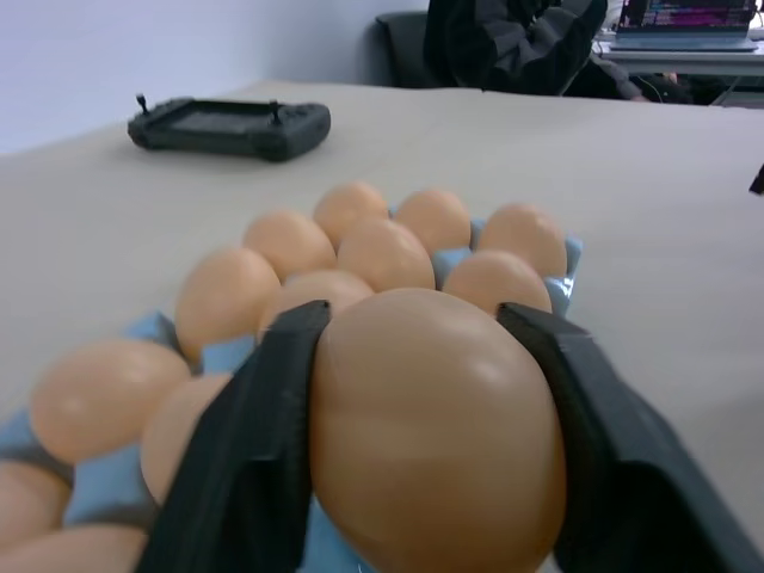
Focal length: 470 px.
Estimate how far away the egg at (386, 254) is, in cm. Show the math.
True size ≈ 4.2 cm
Endpoints: (337, 258), (427, 252)
Size in the image = sqrt((427 - 337)^2 + (258 - 252)^2) = 90 px
Distance = focal length * true size / size in the image = 470 * 4.2 / 90 = 21.9 cm
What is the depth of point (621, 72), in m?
0.931
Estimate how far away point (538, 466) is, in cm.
6.5
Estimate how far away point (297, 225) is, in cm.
22.4
